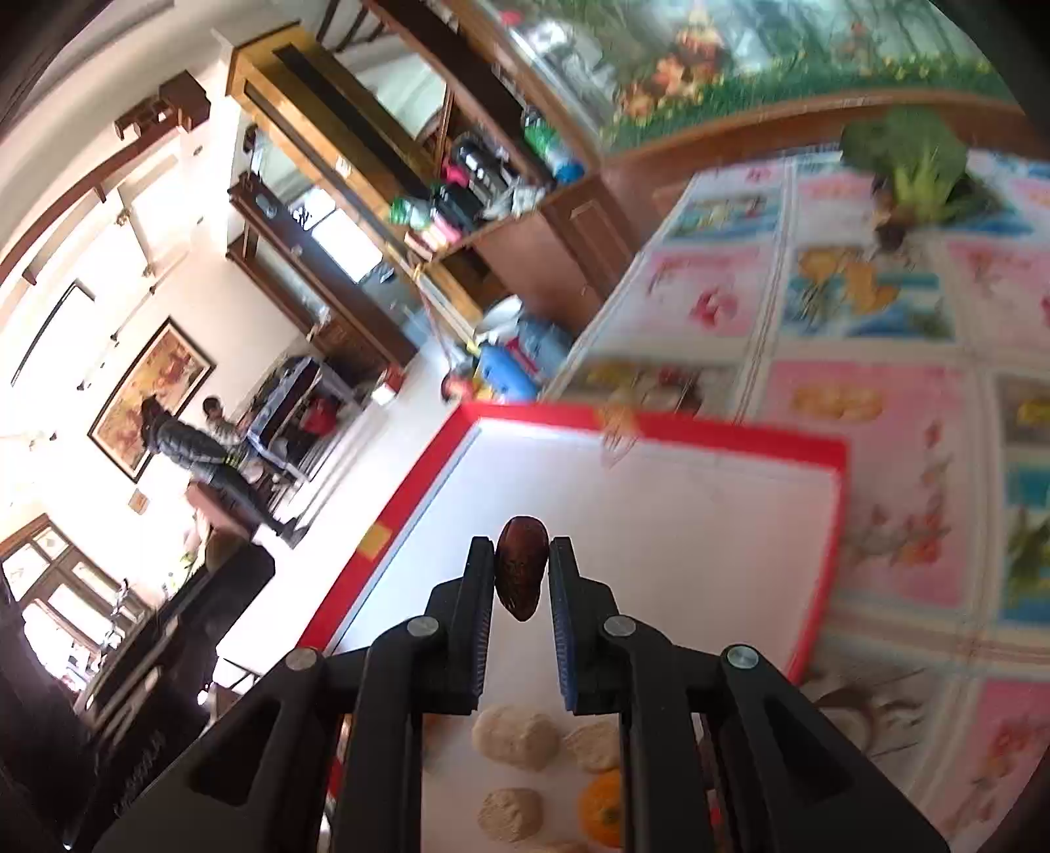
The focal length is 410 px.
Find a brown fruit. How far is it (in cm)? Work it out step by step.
Position in the image: (523, 546)
Edge pixels: (509, 612), (529, 517)
Apparent span = sqrt((529 - 509)^2 + (612 - 517)^2) = 97 px
Actual span: about 2.9 cm
Distance from the camera = focal length * actual span / apparent span = 410 * 2.9 / 97 = 12.3 cm
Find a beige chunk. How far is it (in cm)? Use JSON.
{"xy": [516, 735], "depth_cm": 11.9}
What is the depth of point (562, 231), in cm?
121.8
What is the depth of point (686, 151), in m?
0.849
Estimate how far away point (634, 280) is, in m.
0.331
